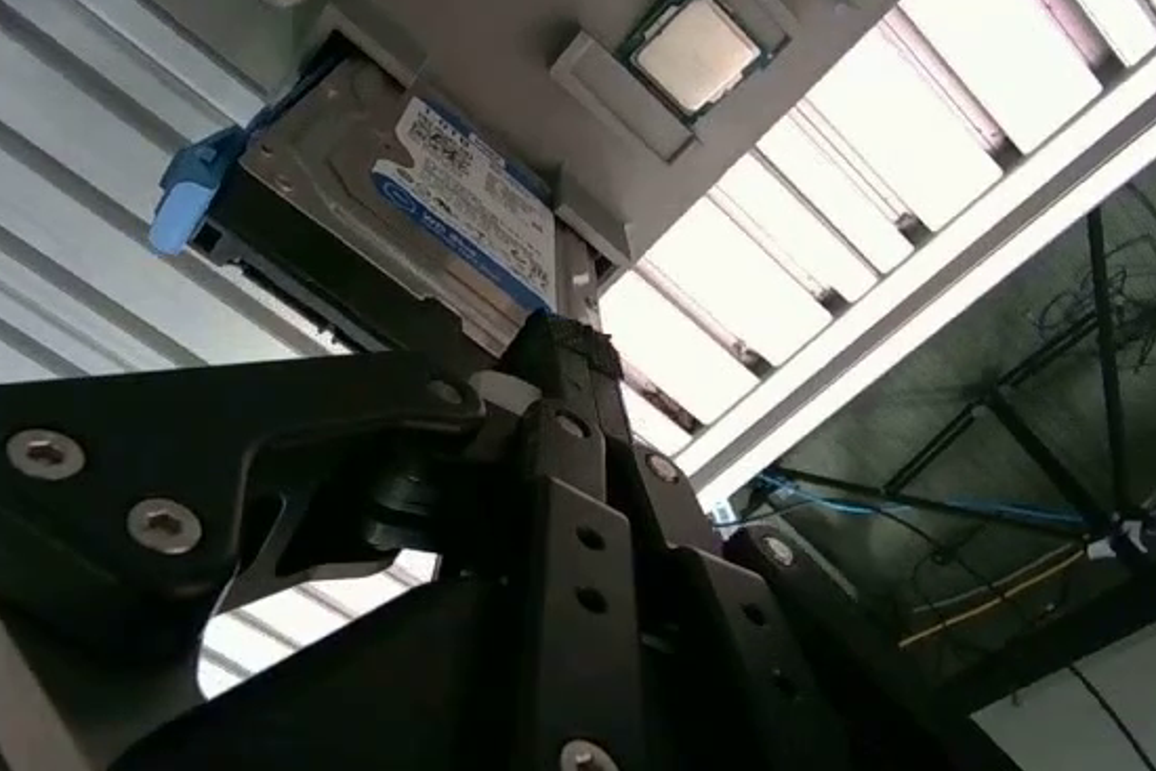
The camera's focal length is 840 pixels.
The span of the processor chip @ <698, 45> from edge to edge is 0.035 meters.
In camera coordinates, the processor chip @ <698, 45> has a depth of 0.273 meters.
